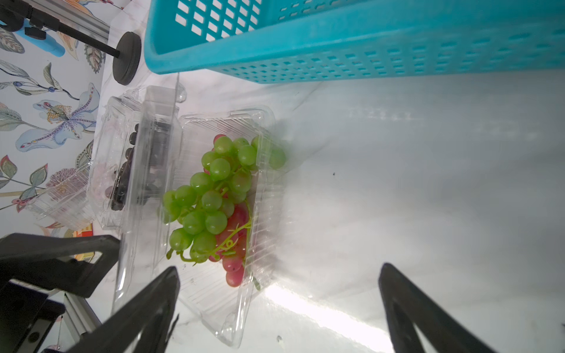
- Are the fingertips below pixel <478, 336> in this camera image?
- No.
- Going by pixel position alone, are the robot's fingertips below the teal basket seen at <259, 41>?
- Yes.
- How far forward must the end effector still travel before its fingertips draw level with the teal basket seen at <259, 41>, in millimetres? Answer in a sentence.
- Along where the gripper points, the separation between its tips and the teal basket seen at <259, 41> is 44 millimetres.
